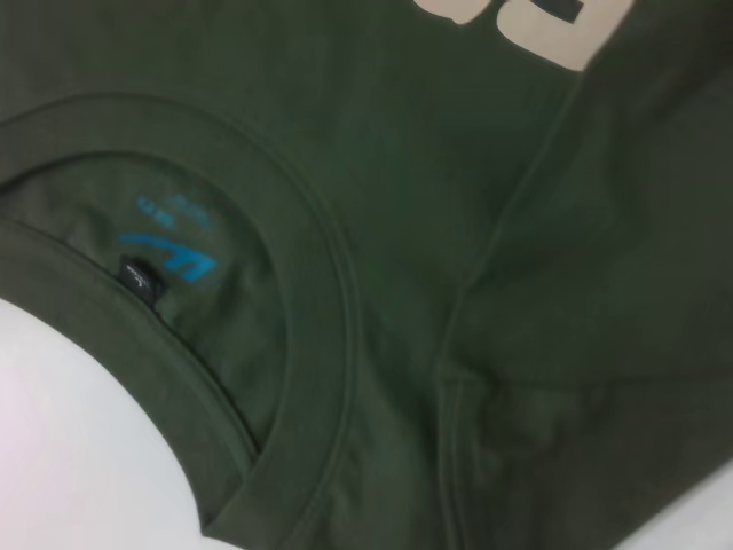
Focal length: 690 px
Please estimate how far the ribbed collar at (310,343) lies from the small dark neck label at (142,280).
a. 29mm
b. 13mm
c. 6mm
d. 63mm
d
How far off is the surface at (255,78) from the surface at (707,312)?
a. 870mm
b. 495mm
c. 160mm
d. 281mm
c
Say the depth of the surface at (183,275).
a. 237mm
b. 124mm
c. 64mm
a
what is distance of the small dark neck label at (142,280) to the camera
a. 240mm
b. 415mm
a
